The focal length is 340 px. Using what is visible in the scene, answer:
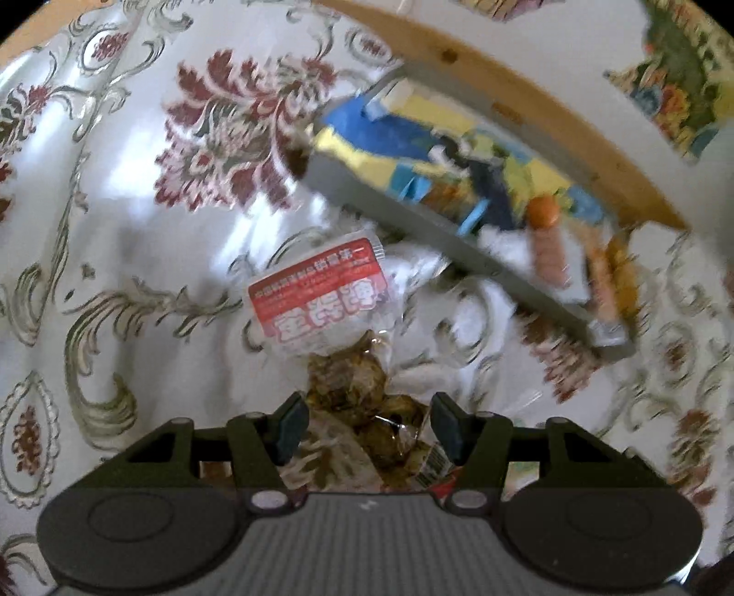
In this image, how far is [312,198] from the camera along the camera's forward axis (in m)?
0.267

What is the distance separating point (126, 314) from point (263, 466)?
0.150 metres

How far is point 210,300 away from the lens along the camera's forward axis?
209 millimetres

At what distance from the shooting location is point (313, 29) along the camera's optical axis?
24.4cm

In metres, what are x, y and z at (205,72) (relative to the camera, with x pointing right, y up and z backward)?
(-0.135, 0.202, -0.201)

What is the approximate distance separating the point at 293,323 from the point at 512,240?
0.206 metres

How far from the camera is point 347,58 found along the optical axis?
26.7 centimetres

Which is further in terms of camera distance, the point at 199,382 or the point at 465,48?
the point at 465,48

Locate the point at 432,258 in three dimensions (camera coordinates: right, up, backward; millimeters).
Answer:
(50, 48, -267)

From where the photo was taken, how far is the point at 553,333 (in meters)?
0.272

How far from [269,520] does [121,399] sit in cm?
13.9

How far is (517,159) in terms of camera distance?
375 mm

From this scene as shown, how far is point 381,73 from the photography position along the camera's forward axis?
29.6cm

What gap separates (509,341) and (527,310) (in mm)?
36

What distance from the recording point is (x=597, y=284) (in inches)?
10.82

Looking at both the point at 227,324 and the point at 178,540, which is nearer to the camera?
the point at 178,540

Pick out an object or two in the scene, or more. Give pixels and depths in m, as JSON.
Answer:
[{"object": "red-labelled snack bag", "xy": [321, 298], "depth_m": 0.142}, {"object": "patterned cloth", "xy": [138, 193], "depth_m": 0.176}]

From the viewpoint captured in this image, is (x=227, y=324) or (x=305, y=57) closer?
(x=227, y=324)
